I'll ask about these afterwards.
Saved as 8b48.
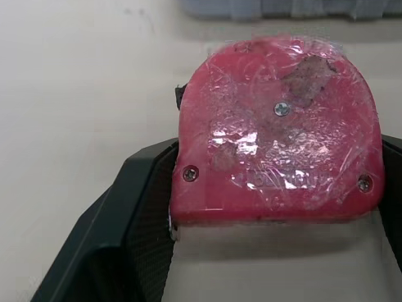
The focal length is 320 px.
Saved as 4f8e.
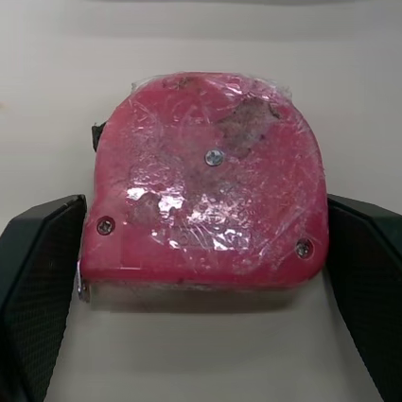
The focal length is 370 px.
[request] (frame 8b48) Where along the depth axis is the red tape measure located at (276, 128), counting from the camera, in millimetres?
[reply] 87
